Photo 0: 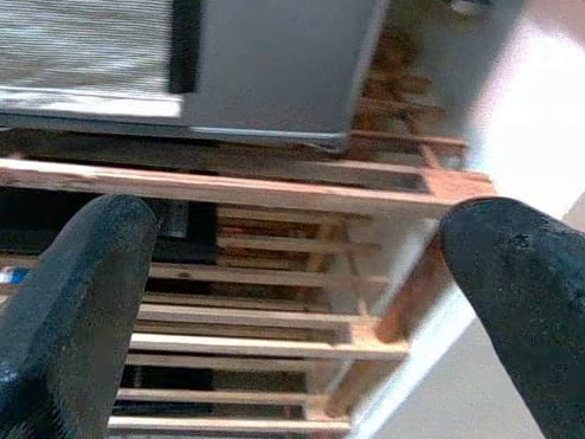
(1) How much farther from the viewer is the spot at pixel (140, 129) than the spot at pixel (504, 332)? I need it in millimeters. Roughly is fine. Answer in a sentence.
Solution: The spot at pixel (140, 129) is farther by 171 millimetres.
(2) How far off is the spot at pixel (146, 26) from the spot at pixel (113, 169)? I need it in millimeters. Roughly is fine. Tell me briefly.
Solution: Around 81 millimetres.
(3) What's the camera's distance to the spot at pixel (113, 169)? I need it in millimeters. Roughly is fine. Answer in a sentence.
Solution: That's 258 millimetres.
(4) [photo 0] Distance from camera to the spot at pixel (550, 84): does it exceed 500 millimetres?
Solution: no
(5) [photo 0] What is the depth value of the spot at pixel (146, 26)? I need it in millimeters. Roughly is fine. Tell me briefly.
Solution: Maybe 219 millimetres.
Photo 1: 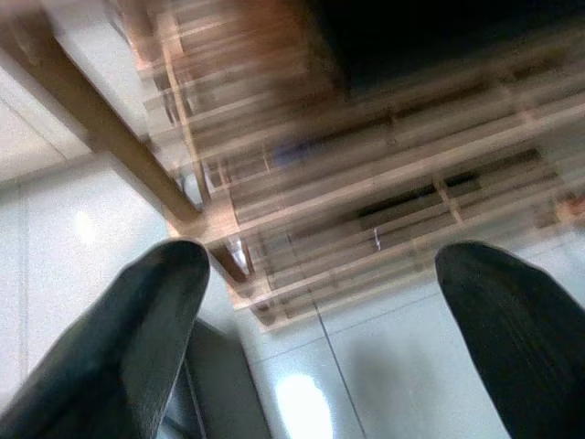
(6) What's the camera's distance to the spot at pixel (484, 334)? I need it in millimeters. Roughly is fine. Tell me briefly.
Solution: Roughly 81 millimetres.
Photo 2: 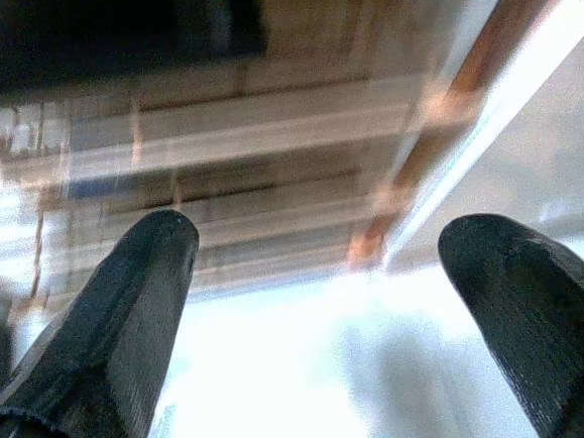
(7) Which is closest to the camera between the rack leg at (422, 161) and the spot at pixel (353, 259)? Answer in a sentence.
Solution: It looks like the rack leg at (422, 161) is nearer.
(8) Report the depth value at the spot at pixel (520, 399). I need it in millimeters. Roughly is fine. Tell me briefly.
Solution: 77 millimetres, roughly.
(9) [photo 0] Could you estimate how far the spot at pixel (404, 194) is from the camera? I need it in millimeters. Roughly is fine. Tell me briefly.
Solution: Close to 294 millimetres.
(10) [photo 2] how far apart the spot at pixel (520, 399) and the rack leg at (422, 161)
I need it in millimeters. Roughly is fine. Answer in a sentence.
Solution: The distance is about 410 millimetres.
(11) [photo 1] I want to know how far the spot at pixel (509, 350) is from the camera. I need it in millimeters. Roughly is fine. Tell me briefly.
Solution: 72 millimetres, roughly.
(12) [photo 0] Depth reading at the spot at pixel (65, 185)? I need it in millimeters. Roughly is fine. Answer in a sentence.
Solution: I'd estimate 260 millimetres.
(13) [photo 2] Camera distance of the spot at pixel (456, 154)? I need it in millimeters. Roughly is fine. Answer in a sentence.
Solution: I'd estimate 410 millimetres.
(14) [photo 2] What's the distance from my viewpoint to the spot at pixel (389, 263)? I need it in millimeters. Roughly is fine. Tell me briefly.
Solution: Roughly 761 millimetres from the viewpoint.
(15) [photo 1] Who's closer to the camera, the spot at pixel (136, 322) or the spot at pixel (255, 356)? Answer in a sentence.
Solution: That would be the spot at pixel (136, 322).
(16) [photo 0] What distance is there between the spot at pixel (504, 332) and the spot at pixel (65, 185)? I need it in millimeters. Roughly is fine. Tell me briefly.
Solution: Around 241 millimetres.
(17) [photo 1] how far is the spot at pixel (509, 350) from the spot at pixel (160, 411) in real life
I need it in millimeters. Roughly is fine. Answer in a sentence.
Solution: They're about 71 millimetres apart.
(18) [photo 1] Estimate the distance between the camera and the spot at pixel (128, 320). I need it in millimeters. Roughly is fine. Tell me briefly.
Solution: Depth: 64 millimetres.
